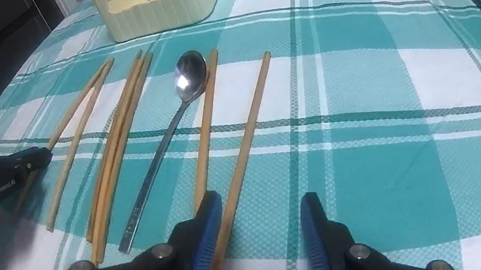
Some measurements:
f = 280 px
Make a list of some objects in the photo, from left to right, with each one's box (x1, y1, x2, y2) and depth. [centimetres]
- wooden chopstick: [86, 50, 142, 243], 23.8 cm
- wooden chopstick: [91, 52, 152, 266], 17.2 cm
- metal spoon: [119, 51, 207, 253], 22.8 cm
- wooden chopstick: [193, 48, 218, 214], 17.3 cm

